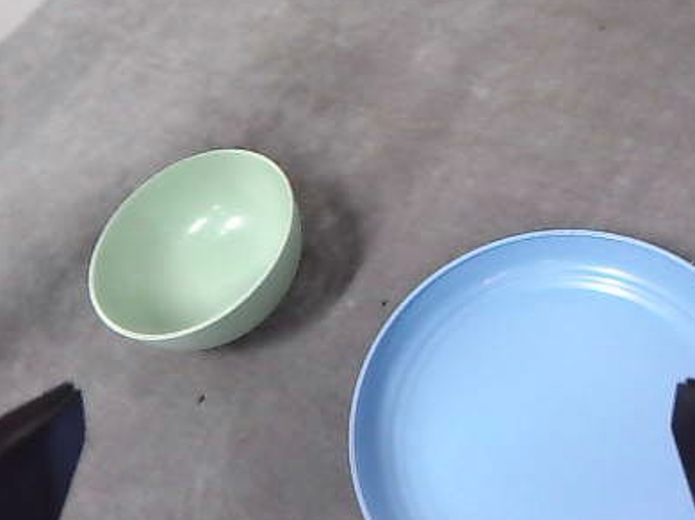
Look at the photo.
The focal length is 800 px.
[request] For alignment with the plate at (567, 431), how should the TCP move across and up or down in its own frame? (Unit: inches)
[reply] Right by 3.6 inches / down by 6.6 inches
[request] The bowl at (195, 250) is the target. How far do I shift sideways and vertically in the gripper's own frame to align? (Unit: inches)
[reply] Left by 4.8 inches / down by 5.7 inches
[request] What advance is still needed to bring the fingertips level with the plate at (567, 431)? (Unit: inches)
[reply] About 8.8 inches
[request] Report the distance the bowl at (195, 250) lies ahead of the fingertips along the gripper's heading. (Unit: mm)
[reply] About 391 millimetres
